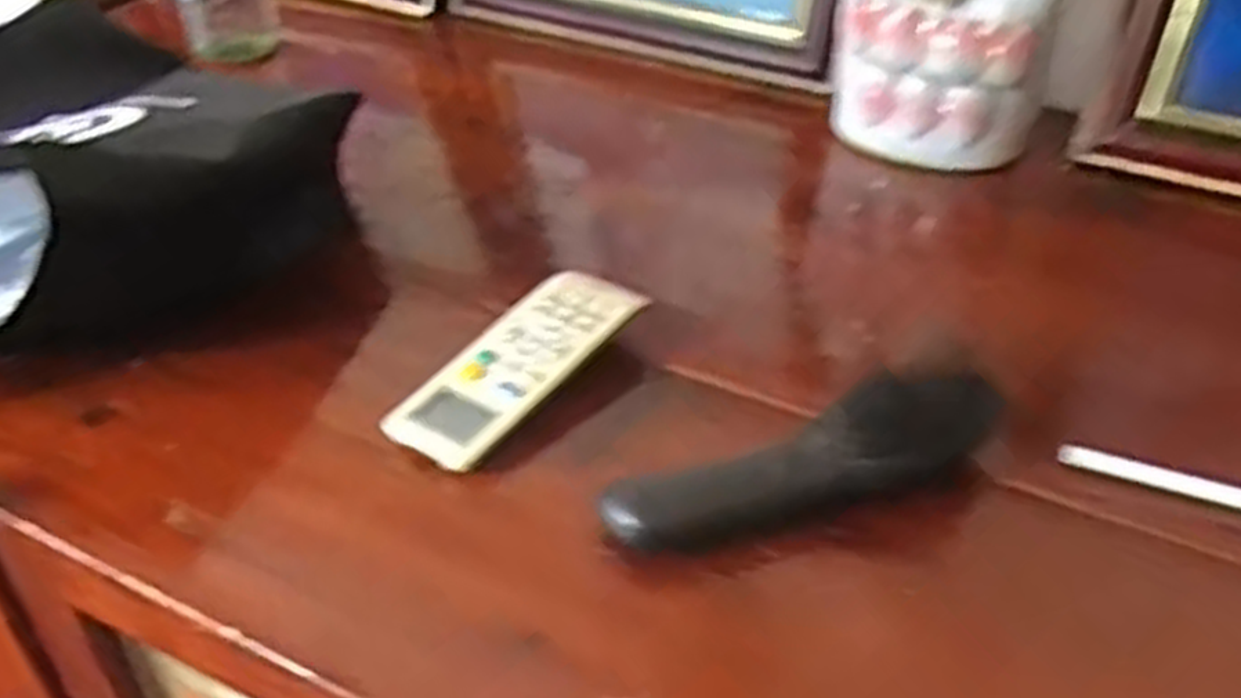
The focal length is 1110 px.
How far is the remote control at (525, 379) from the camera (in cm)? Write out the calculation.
Edges: (416, 454), (613, 283)
Real size across the view ≈ 11.6 cm
Size in the image = √((613 - 416)² + (454 - 283)²) = 261 px
Depth = focal length · real size / size in the image = 1110 · 11.6 / 261 = 49.3 cm
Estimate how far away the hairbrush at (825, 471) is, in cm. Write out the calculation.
Edges: (598, 517), (1001, 402)
Real size across the view ≈ 16.2 cm
Size in the image = √((1001 - 598)² + (517 - 402)²) = 419 px
Depth = focal length · real size / size in the image = 1110 · 16.2 / 419 = 42.9 cm
